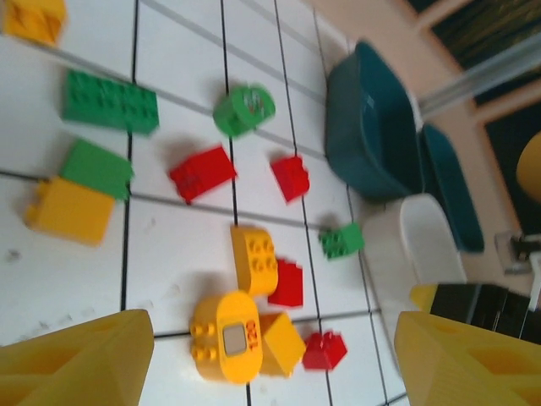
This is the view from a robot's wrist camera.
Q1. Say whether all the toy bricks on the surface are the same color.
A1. No, they vary in color.

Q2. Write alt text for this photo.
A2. Red, green and yellow toy bricks lie scattered on a white surface with dark grid lines, near teal and white containers.

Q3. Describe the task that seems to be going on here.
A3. A gripper seems to be picking up scattered toy bricks, perhaps to sort them into the nearby containers.

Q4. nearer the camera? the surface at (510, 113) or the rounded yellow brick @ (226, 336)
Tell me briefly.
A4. The rounded yellow brick @ (226, 336) is closer.

